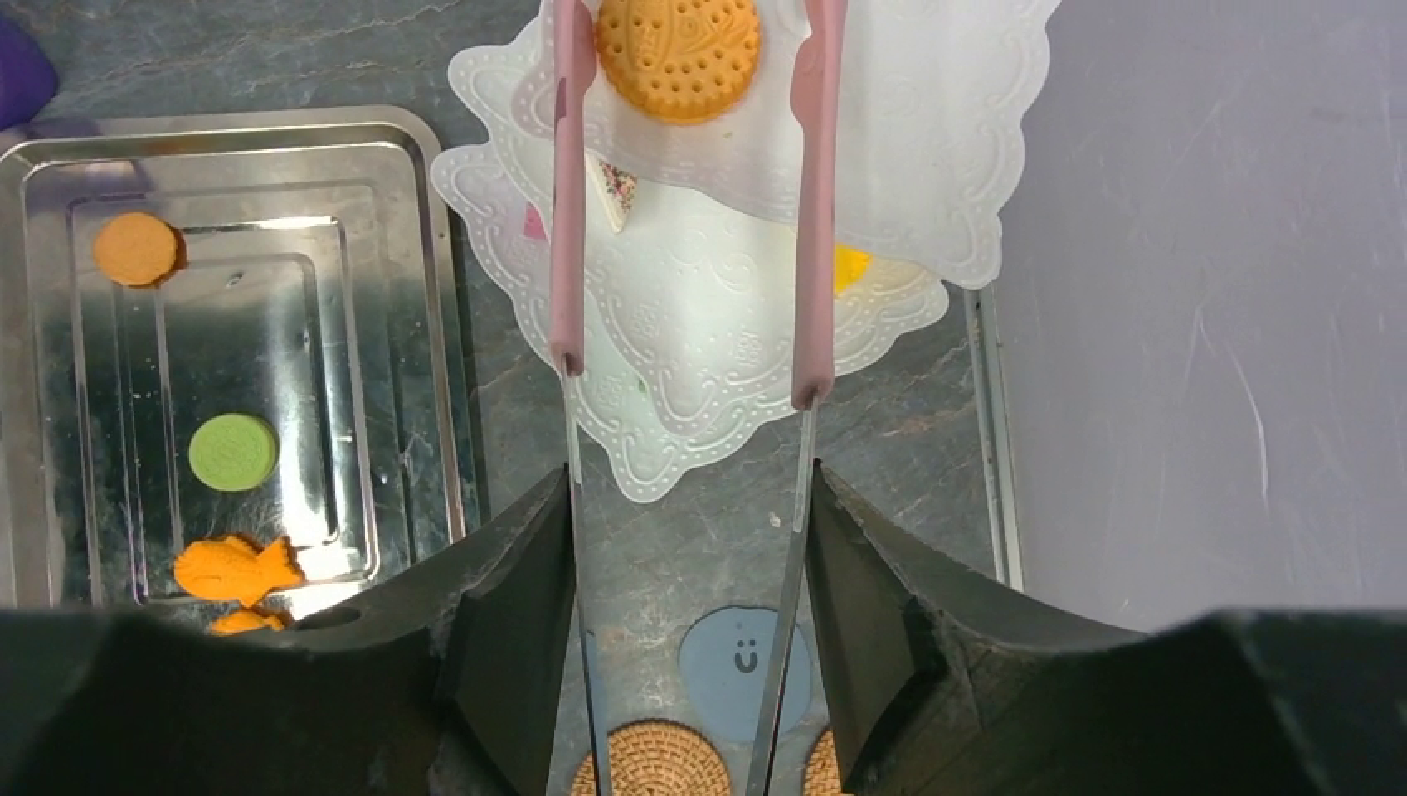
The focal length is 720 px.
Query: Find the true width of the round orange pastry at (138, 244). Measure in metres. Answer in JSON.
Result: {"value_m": 0.046}
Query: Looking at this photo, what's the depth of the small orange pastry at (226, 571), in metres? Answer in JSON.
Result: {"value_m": 0.400}
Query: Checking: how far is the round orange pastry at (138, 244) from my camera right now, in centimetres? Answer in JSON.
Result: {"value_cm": 41.6}
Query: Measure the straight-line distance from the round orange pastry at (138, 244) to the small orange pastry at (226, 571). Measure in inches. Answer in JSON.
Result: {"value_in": 7.8}
